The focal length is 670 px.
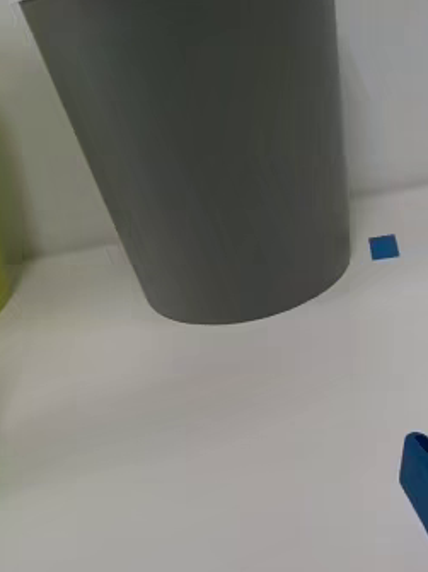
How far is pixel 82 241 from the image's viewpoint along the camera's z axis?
25.15 inches

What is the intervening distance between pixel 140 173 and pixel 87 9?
0.100 m

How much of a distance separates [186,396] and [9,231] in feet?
1.093

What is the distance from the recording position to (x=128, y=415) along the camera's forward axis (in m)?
0.384

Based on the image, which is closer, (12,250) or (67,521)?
(67,521)

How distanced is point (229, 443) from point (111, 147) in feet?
0.623

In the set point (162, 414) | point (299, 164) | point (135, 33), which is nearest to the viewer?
point (135, 33)

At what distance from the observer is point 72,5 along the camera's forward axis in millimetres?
354

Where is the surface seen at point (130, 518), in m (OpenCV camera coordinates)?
(-0.039, 0.108, 0.313)

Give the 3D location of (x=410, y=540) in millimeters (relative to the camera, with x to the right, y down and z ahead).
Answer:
(77, 100, 273)

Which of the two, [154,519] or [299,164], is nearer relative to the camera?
[154,519]

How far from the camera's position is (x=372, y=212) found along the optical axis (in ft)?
1.837

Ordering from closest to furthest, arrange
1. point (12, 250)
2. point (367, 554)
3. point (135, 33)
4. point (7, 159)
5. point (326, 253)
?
point (367, 554) → point (135, 33) → point (326, 253) → point (7, 159) → point (12, 250)

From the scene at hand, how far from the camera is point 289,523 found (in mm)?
292

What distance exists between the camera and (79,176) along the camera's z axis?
60.5 cm

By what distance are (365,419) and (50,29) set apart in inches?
10.88

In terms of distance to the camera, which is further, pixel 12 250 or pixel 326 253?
pixel 12 250

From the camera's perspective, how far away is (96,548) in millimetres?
300

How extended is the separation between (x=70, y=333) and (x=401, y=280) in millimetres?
234

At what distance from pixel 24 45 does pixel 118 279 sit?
0.702 feet

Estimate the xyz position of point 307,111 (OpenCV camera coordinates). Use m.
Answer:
(0.055, -0.103, 0.400)

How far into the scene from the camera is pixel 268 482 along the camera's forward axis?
0.316 m

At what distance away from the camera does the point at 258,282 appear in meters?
0.436
